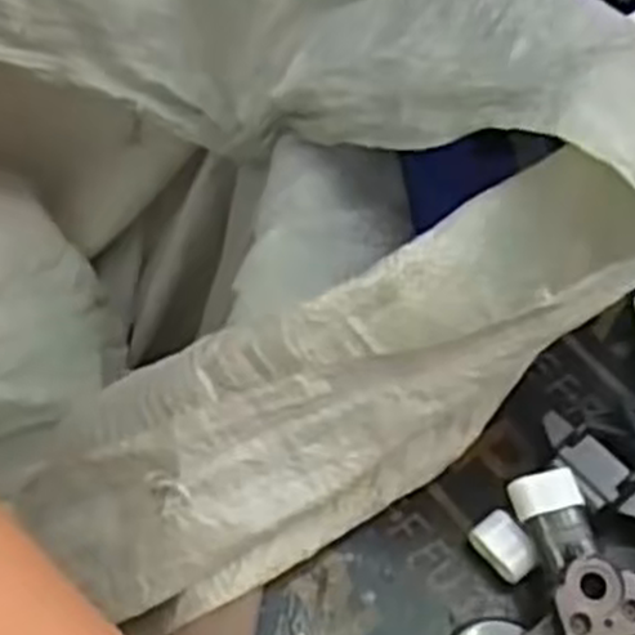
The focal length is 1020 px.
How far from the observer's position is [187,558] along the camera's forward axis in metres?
0.369

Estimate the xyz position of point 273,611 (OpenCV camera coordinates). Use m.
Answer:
(-0.016, 0.111, 0.379)

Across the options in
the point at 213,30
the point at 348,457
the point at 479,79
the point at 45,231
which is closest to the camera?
the point at 348,457

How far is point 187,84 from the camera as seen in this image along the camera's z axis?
0.592 m

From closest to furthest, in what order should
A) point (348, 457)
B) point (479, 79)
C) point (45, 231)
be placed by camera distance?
point (348, 457) → point (479, 79) → point (45, 231)

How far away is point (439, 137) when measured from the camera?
16.78 inches

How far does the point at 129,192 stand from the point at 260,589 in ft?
1.284

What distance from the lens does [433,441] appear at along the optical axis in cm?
40.4

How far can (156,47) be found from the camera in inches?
23.38

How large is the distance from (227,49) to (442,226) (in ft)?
0.774

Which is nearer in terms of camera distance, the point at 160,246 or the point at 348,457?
the point at 348,457

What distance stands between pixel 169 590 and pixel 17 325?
35.3 centimetres

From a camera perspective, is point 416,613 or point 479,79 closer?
point 416,613

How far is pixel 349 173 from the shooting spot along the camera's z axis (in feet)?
1.637

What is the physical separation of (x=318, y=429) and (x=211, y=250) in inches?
12.48

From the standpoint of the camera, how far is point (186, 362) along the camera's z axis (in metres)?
0.390

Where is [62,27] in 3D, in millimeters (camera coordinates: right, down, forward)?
(-146, -165, 586)

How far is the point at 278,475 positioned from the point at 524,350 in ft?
0.322

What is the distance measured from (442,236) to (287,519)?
0.118 m

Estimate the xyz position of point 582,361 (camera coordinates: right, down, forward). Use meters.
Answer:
(0.116, 0.020, 0.459)

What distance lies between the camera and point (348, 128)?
47.6 cm

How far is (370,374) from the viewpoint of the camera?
1.184ft
